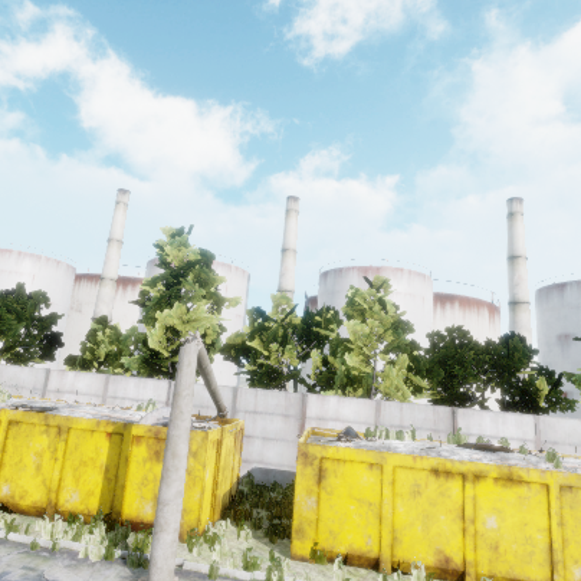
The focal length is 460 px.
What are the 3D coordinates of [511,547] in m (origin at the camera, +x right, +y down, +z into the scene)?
(4.92, 5.76, 10.91)

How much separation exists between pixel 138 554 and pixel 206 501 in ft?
8.07

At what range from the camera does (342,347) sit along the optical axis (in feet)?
70.7

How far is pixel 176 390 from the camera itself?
952 centimetres

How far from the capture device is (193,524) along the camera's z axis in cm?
1152

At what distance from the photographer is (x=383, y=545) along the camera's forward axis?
11075mm

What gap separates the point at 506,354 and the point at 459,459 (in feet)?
42.4

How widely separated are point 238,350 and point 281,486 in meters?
7.31

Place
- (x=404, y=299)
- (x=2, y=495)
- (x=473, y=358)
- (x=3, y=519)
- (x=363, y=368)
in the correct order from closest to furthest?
(x=3, y=519)
(x=2, y=495)
(x=363, y=368)
(x=473, y=358)
(x=404, y=299)

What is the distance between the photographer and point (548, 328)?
52313mm

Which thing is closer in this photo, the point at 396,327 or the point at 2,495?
the point at 2,495

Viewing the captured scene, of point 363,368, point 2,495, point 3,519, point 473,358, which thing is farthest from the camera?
point 473,358

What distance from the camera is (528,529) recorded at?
35.9 feet

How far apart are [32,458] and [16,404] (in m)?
2.08

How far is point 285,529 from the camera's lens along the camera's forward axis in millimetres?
12664

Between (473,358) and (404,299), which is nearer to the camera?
(473,358)

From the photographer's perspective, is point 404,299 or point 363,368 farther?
point 404,299

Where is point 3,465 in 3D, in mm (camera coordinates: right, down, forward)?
(-7857, 4790, 12287)

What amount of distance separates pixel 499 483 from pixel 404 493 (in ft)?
7.11

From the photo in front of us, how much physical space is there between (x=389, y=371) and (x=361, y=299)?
3516 mm

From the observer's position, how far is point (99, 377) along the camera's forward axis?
20.0 meters

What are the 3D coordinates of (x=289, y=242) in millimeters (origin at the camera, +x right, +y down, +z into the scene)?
(-201, -5438, 52360)

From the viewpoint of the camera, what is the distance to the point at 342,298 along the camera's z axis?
5086 cm
